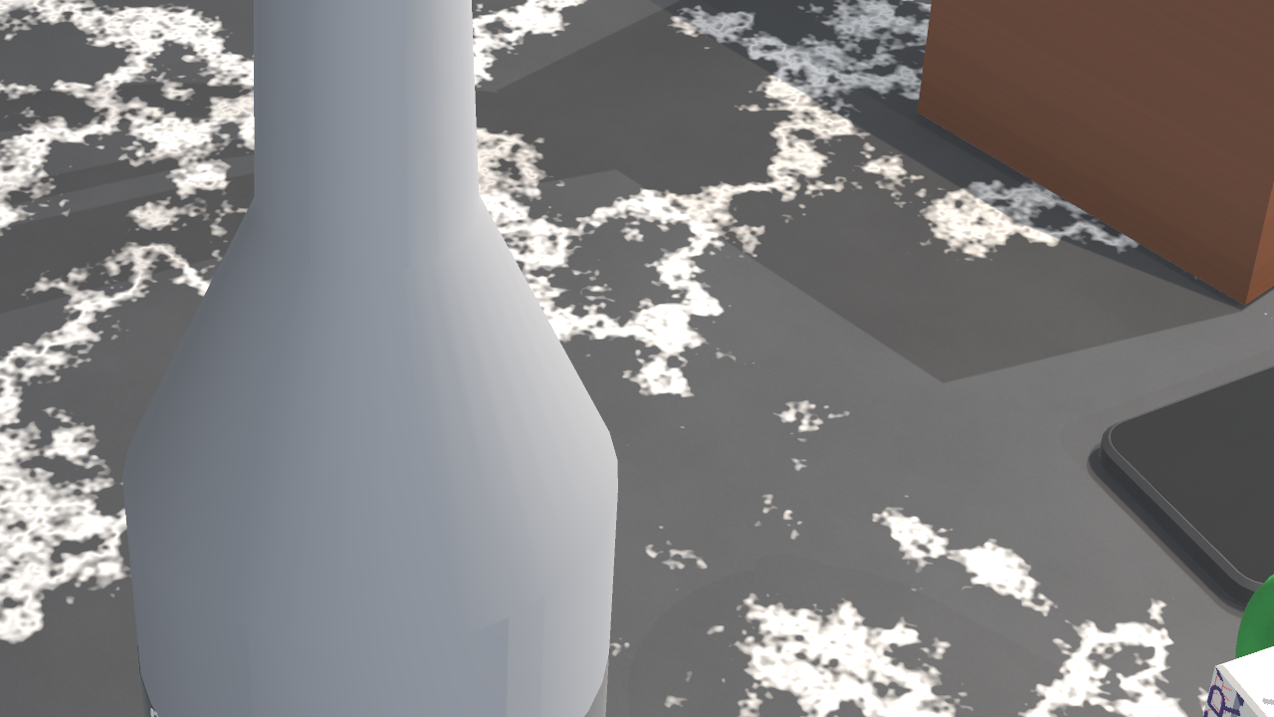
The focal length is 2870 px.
What distance separates pixel (1271,159) from the camera, in metres? Answer in a sentence.
Pixel (1271,159) sits about 0.753 m away.
What distance separates pixel (144,392) from the camera, in metres? Answer in a sentence.
Pixel (144,392) sits about 0.737 m away.
What distance separates pixel (667,315) from the camera, in metres? Answer in a sentence.
Pixel (667,315) sits about 0.771 m away.
What distance separates pixel (1263,616) from the camera, in metres? Answer in a sentence.
Pixel (1263,616) sits about 0.608 m away.
What distance separates pixel (129,48) from the camera, in metres? Answer in a sentence.
Pixel (129,48) sits about 0.858 m away.
What distance separates pixel (310,225) from the camera, in metres? Answer in a sentence.
Pixel (310,225) sits about 0.394 m away.
I want to know how far pixel (129,48) is from pixel (1245,23). Report lengths in metres. Answer in a sentence.
It comes to 0.330 m.
Find the distance between pixel (1245,23) and the camera. Report lengths in metres. Tell me briefly.
0.740 m.
